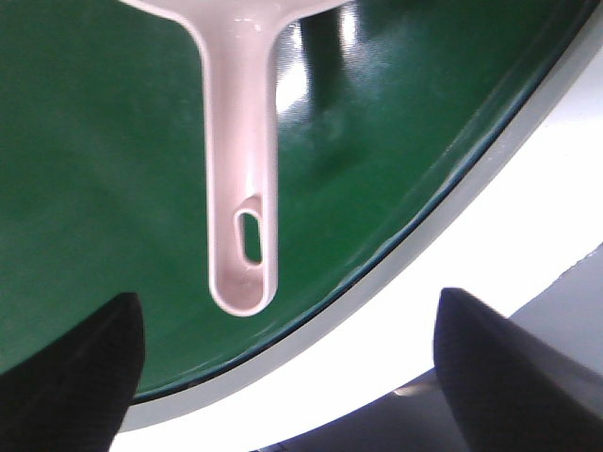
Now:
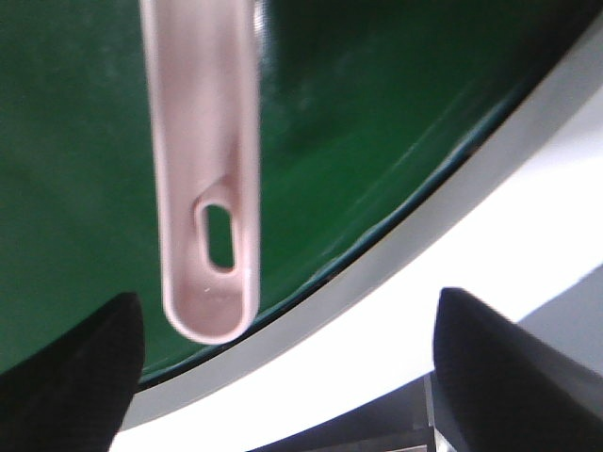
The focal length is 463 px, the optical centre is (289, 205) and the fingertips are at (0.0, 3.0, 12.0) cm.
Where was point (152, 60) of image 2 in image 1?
[208, 111]
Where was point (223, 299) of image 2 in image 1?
[252, 285]
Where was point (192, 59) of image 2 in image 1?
[237, 111]
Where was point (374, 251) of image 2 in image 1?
[388, 258]
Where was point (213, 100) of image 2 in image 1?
[250, 139]
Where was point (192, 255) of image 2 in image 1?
[232, 250]
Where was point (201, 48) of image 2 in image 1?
[243, 103]
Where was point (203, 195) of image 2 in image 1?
[241, 205]
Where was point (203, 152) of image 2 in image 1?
[241, 174]
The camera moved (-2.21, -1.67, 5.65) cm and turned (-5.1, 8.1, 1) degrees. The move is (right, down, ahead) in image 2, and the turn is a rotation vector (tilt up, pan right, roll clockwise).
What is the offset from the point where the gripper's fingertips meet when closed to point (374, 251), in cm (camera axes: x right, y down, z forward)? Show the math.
Match in image 1: (388, 258)
Lens distortion: small
Corrected for the turn = (388, 258) rotated by (5.1, -8.1, -1) degrees = (321, 215)
Disparity in x = 321 - 374 = -53 px
Pixels from centre = 321 - 289 = 32 px
Depth = (focal length × move right - pixels from centre × move ahead) / disparity = (463 × (-2.21) - 32 × 5.65) / (-53) = (-1023.23 - 180.8) / (-53) = -1204.03 / (-53) = 22.7 cm
Right of the camera = (x - centre x) × depth / focal length = (374 - 289) × 22.7 / 463 = 4.2 cm
Down from the camera = (y - centre y) × depth / focal length = (251 - 205) × 22.7 / 463 = 2.3 cm
Offset = (right, down, depth) - fingertips = (4.2, 2.3, 22.7) - (0.0, 3.0, 12.0) = (4.2, -0.7, 10.7) cm
Between the fingers? no
